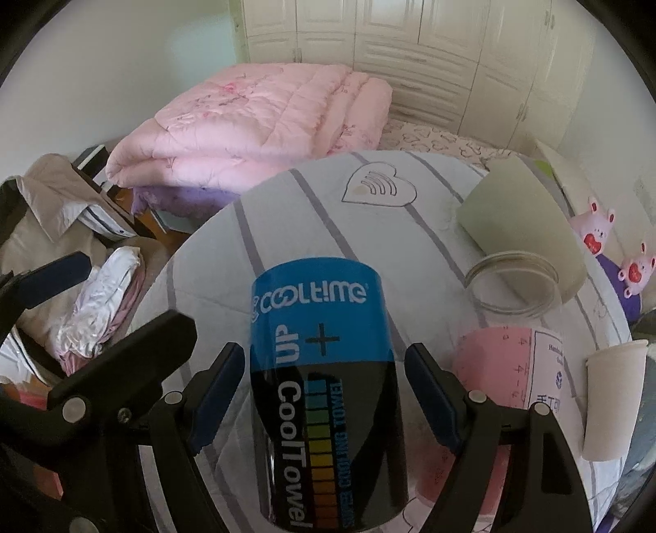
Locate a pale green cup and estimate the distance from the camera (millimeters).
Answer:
(521, 234), 114 millimeters

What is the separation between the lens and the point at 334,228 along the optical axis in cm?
18.2

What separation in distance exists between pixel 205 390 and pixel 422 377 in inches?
3.22

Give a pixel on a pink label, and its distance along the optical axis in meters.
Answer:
(513, 328), 0.088 meters

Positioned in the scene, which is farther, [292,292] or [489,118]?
[489,118]

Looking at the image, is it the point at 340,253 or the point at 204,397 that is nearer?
the point at 204,397

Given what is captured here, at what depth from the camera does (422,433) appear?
0.376 feet

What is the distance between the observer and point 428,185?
8.16 inches

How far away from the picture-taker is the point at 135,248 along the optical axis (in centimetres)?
49.2

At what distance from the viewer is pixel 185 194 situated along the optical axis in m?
0.746

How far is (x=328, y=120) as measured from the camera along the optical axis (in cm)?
66.1

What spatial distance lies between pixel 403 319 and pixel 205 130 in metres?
0.719

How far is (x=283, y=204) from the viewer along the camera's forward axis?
0.643 ft

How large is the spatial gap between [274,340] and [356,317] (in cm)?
3.0

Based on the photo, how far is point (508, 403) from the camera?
0.072 meters

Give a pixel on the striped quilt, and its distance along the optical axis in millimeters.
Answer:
[287,230], 182 millimeters

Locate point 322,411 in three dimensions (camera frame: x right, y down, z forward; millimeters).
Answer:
(0, 41, 73)

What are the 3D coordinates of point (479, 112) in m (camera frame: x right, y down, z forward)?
(1.034, -1.117, 1.150)

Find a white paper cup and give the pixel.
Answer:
(611, 402)

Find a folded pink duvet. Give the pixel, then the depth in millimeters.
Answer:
[263,123], 596 millimeters

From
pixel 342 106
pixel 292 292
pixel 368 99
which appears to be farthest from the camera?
pixel 368 99

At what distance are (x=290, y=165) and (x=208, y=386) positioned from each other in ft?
2.008
